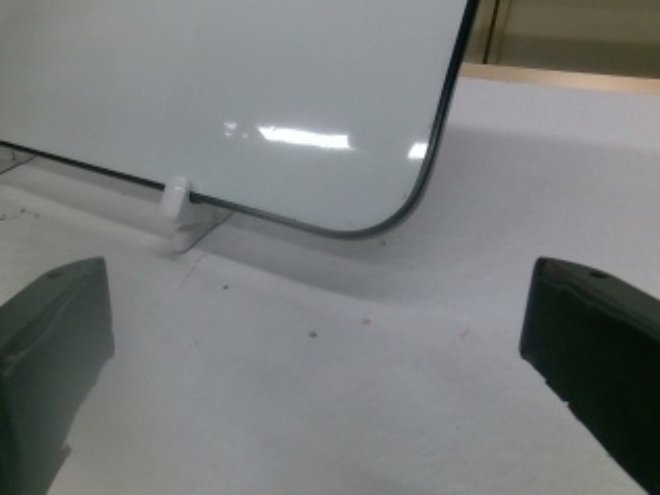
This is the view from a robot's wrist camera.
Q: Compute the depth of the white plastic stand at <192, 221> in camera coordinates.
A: About 21.3 centimeters.
